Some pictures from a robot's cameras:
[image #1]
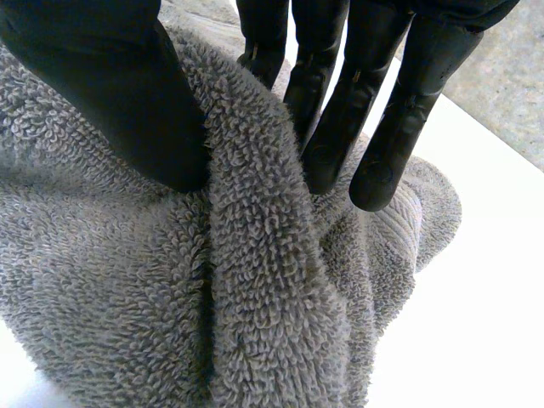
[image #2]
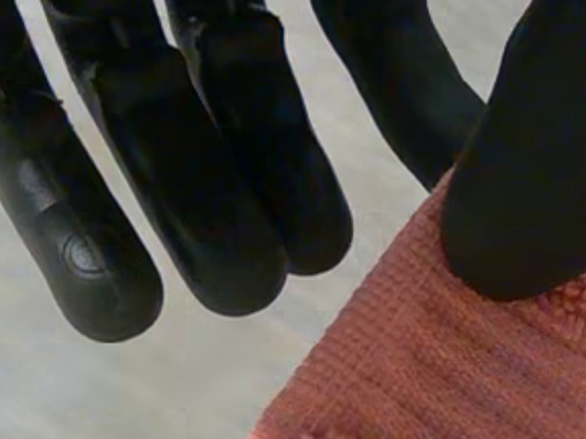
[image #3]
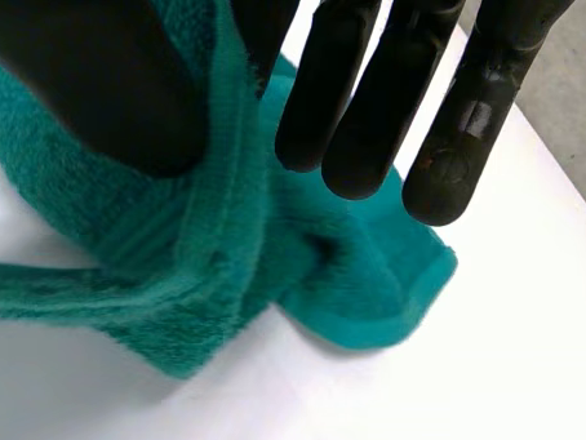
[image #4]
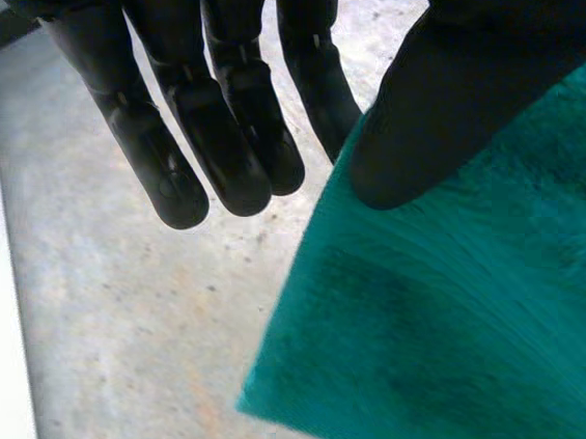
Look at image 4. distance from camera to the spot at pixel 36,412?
569 millimeters.
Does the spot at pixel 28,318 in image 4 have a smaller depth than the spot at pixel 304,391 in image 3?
No.
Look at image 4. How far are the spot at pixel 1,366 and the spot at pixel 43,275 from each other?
168 millimeters.
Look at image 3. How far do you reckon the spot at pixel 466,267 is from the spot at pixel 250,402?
219 millimeters.
